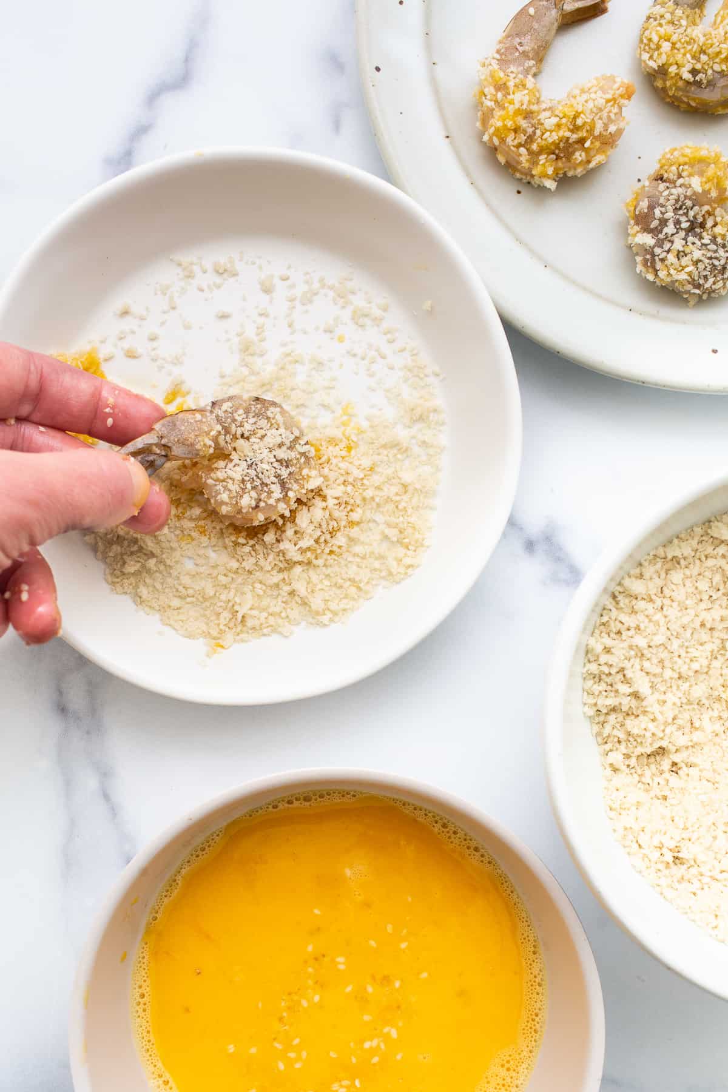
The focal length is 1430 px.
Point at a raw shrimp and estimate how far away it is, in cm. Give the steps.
Position in the image: (235, 457)
Endpoints: (132, 441), (320, 478)
Span in the image = √((320 − 132)² + (478 − 441)²) = 192 px
Actual span ≈ 5.2 cm
Distance from the camera = focal length × actual span / span in the image = 1430 × 5.2 / 192 = 38.7 cm
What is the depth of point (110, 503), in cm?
35.8
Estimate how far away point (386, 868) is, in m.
0.39
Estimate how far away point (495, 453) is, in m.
0.40
